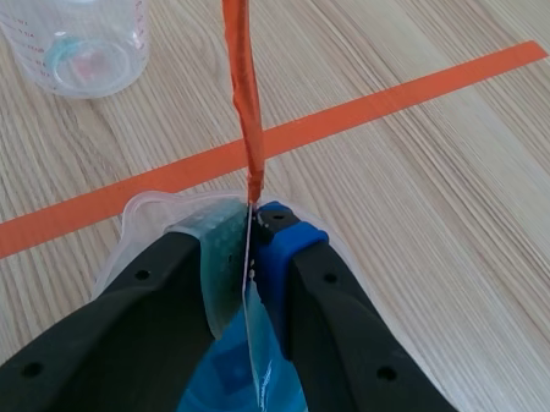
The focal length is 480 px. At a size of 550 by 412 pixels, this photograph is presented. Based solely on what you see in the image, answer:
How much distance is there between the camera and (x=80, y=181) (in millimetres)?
282

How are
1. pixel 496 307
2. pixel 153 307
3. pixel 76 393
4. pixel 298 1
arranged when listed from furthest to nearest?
1. pixel 298 1
2. pixel 496 307
3. pixel 153 307
4. pixel 76 393

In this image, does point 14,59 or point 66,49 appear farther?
point 14,59

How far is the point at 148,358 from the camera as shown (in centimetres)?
8.5

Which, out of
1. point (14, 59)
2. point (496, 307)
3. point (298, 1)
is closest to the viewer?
point (496, 307)

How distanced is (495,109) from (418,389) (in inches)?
12.97

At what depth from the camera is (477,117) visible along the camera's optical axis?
338 mm

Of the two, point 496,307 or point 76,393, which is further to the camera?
point 496,307

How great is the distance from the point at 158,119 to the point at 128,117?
0.059ft

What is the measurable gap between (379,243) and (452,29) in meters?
0.21

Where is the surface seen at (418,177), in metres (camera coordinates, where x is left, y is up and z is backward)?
(-0.093, 0.018, -0.307)

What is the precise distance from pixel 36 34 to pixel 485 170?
0.28 meters

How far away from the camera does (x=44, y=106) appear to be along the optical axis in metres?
0.30

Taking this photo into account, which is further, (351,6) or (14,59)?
(351,6)

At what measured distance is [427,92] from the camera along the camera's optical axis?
34.3cm

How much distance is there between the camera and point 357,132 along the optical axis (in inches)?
12.59

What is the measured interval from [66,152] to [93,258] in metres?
0.07

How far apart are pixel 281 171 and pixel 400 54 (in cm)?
14.5

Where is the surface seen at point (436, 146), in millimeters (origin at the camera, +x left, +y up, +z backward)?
(-110, 41, -322)

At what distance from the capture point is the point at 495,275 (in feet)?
0.92

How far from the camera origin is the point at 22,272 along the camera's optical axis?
0.25 m

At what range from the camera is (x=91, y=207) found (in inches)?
10.81

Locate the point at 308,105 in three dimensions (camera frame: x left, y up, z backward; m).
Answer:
(-0.023, 0.068, -0.327)
